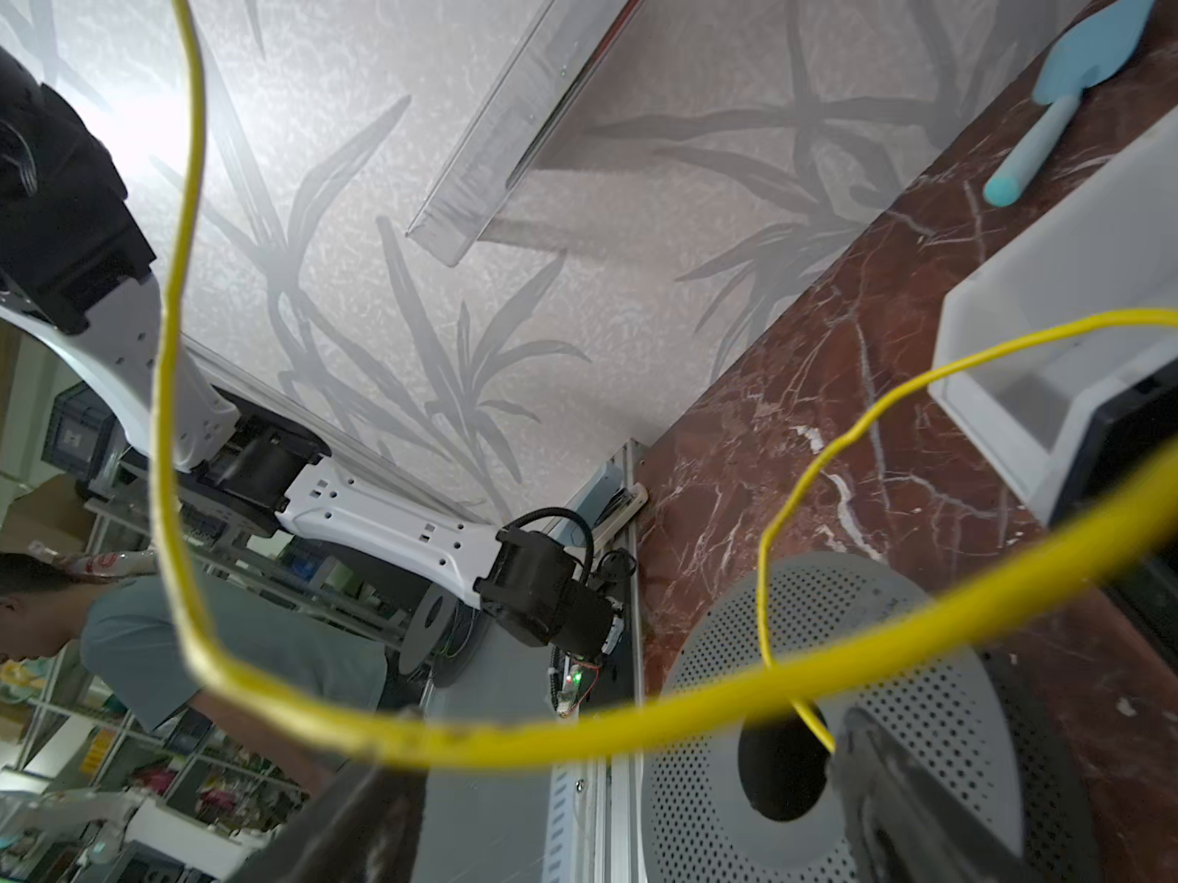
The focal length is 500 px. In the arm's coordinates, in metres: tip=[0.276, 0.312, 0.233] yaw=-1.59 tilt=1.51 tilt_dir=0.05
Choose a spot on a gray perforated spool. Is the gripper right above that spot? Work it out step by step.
Gray perforated spool: at (709, 838)
Spot straight below the gripper: below the picture
Offset right in the picture: about -0.112 m
Offset up in the picture: about 0.058 m
Picture right, in the arm's axes = (cos(yaw), sin(yaw)) = (cos(-1.59), sin(-1.59)) = (-0.019, -1.000)
Picture up, in the arm's axes = (-sin(yaw), cos(yaw)) = (1.000, -0.019)
Move = offset right * picture right + offset up * picture up = -0.112 * (-0.019, -1.000) + 0.058 * (1.000, -0.019) = (0.060, 0.111) m
New position = tip + move = (0.276, 0.312) + (0.060, 0.111) = (0.336, 0.423) m
Length of the move = sqrt(0.060^2 + 0.111^2) = 0.126 m
Lined up (within 0.02 m)? 0.126 >= 0.02, so no
